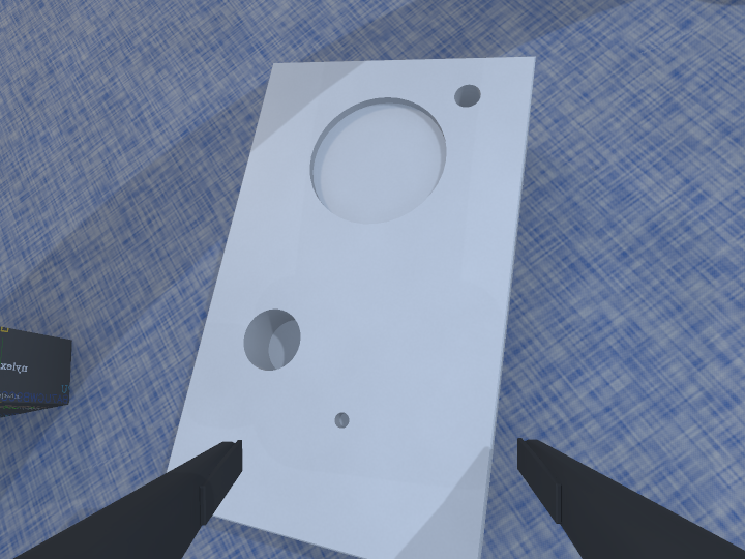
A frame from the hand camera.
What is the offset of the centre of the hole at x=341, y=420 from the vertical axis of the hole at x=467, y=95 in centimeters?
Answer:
12
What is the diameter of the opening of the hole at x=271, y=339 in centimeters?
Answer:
2
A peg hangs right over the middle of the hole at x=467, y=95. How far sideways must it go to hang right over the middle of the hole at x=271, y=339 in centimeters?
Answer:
11
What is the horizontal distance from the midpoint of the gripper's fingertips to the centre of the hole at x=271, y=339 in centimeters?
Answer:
6
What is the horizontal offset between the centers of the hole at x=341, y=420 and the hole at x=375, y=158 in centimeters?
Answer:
9
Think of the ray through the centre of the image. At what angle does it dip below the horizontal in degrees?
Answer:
68
